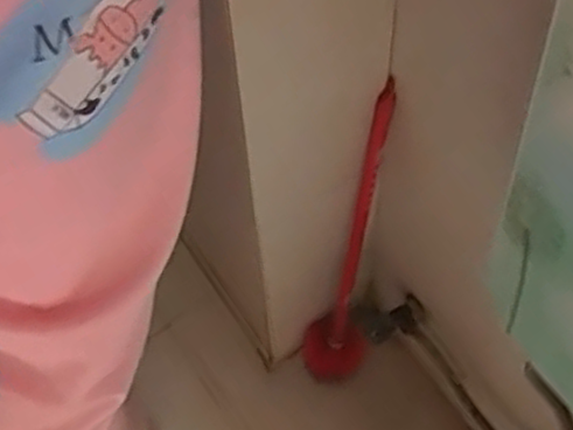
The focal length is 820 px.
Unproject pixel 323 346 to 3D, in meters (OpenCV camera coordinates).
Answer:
(0.055, 0.193, 1.206)

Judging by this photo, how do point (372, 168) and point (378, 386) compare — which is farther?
point (378, 386)

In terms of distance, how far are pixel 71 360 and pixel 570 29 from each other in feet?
1.050

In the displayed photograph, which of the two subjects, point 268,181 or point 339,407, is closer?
point 268,181

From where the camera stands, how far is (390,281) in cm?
119.5

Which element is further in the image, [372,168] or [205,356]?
[205,356]

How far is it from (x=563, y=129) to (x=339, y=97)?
0.412 m

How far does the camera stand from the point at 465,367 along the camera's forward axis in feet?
3.453

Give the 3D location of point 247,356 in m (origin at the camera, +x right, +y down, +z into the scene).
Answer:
(-0.058, 0.215, 1.240)

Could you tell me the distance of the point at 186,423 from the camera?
1.196m

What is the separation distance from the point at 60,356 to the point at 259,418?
0.889 m

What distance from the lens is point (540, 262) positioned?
1.946 feet

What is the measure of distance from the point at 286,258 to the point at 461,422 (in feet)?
1.270

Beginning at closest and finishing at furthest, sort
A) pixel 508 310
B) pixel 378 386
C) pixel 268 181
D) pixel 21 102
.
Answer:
pixel 21 102, pixel 508 310, pixel 268 181, pixel 378 386

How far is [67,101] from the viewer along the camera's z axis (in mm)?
228

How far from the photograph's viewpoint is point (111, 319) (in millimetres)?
340

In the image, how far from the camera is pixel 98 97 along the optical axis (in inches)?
9.29

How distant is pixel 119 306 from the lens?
0.338 m

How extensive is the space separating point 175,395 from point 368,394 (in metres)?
0.286

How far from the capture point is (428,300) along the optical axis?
1066mm

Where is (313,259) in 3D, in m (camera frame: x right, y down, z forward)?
(0.036, 0.060, 1.090)

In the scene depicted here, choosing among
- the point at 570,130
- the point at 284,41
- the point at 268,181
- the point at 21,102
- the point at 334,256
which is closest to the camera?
the point at 21,102

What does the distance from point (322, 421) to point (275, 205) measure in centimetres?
38.6
